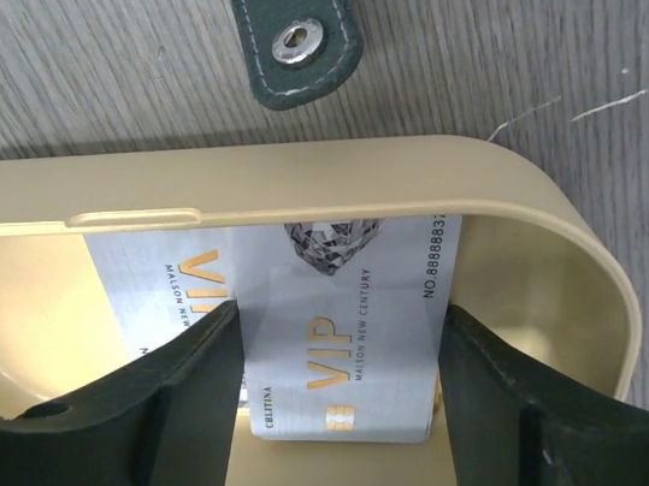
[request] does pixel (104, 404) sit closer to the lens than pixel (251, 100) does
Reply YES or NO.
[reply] YES
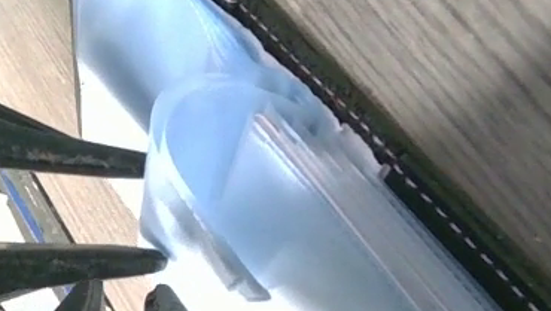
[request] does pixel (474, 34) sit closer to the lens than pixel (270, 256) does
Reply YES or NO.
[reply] YES
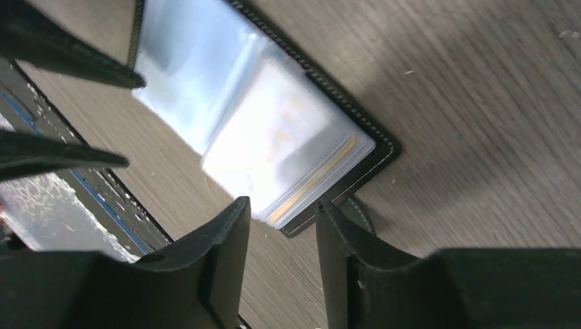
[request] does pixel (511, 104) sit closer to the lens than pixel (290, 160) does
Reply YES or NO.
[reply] YES
